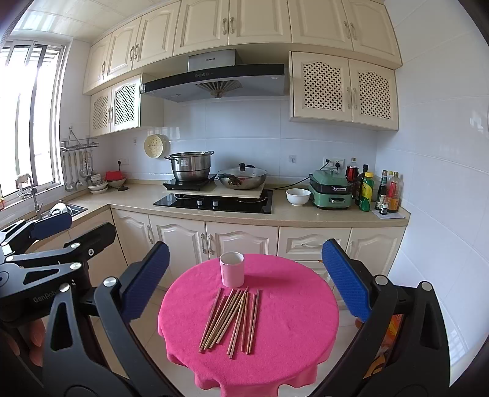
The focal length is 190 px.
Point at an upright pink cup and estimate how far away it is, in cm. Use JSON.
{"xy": [232, 269], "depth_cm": 57.3}
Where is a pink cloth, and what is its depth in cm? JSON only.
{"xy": [293, 308], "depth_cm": 49.0}
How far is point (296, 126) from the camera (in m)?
1.36
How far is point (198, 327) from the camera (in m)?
0.42
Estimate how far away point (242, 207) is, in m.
1.12
